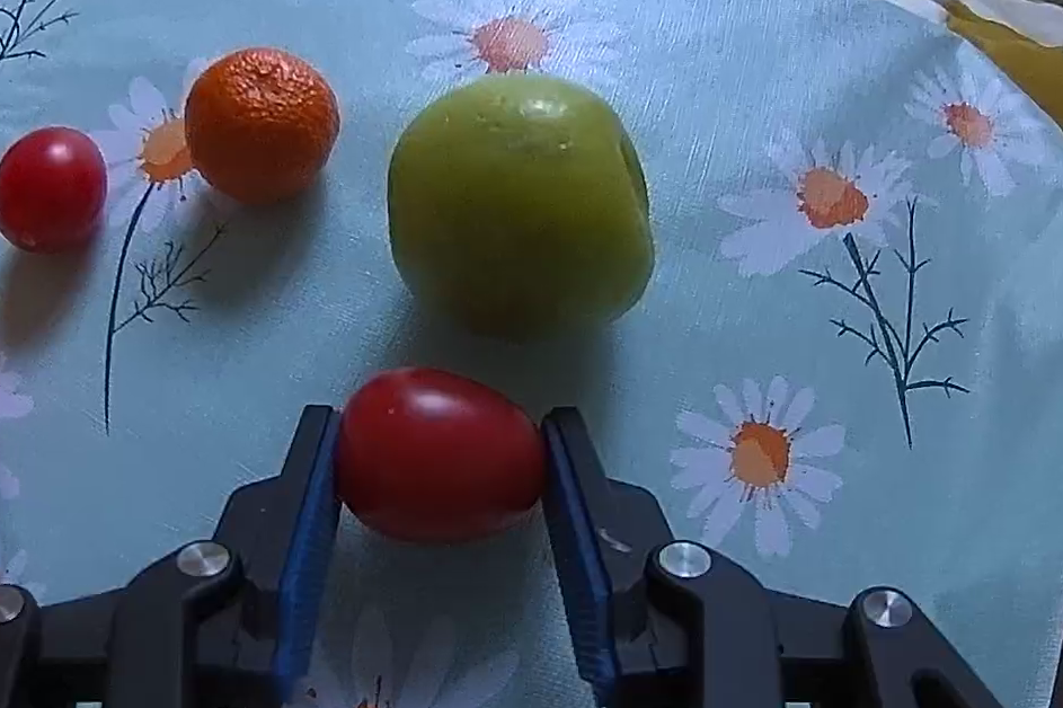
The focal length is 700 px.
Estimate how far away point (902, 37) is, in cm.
19.3
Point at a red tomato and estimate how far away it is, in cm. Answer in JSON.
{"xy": [437, 452], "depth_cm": 10.5}
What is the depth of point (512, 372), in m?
0.14
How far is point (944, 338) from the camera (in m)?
0.14
